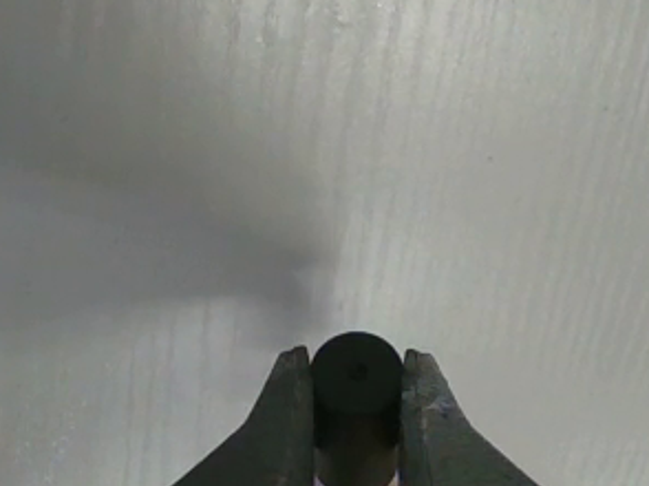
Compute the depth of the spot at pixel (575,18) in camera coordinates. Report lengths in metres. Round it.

0.16 metres

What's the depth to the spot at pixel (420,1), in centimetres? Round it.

15 centimetres

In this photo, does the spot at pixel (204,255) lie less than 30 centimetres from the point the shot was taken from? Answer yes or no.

Yes

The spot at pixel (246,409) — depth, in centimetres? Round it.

18 centimetres

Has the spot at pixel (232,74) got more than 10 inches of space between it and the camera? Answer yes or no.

No

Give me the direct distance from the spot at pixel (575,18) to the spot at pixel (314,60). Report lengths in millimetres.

51 millimetres

